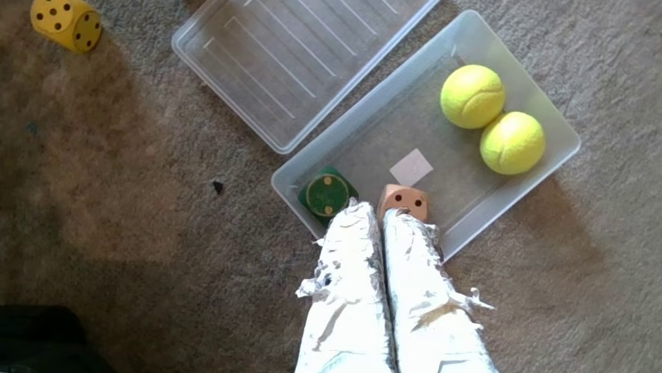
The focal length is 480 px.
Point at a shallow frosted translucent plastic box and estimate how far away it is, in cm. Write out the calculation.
Position in the image: (393, 124)
Opposite edges: (369, 92), (484, 228)
Span in pixels = √((484 − 369)² + (228 − 92)²) = 178 px
True span ≈ 20.3 cm
Distance from the camera = focal length × true span / span in pixels = 480 × 20.3 / 178 = 54.7 cm
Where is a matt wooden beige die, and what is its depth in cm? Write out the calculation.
Position in the image: (399, 197)
Opposite edges: (380, 202), (428, 203)
Span in pixels = √((428 − 380)² + (203 − 202)²) = 48 px
True span ≈ 5.2 cm
Distance from the camera = focal length × true span / span in pixels = 480 × 5.2 / 48 = 52.0 cm
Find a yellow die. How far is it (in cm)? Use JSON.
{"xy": [65, 19], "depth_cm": 51.5}
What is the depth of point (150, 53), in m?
0.57
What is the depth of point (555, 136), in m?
0.50
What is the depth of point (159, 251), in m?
0.58
